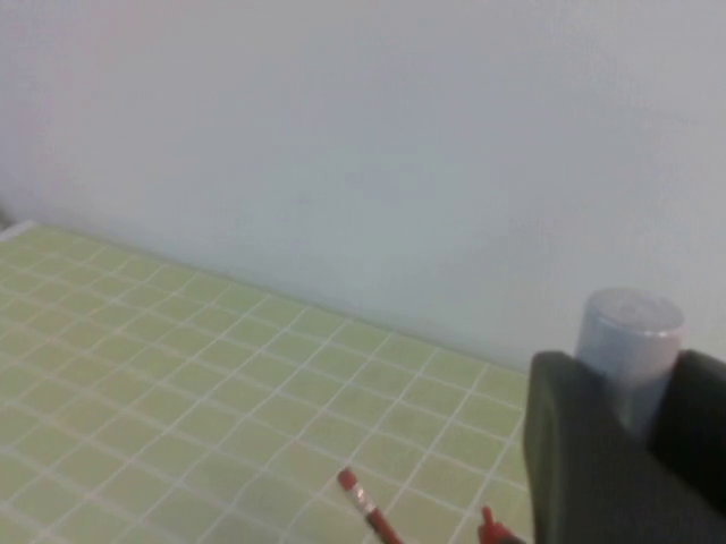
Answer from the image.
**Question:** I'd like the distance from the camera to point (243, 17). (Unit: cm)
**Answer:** approx. 57.0 centimeters

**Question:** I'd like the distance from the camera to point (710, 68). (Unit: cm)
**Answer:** approx. 42.2 centimeters

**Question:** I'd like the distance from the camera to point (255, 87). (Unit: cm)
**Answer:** approx. 59.9 centimeters

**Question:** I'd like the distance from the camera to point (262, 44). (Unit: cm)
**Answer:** approx. 57.4 centimeters

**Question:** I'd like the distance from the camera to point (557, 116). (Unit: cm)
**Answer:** approx. 48.3 centimeters

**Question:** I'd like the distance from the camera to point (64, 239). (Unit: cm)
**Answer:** approx. 83.6 centimeters

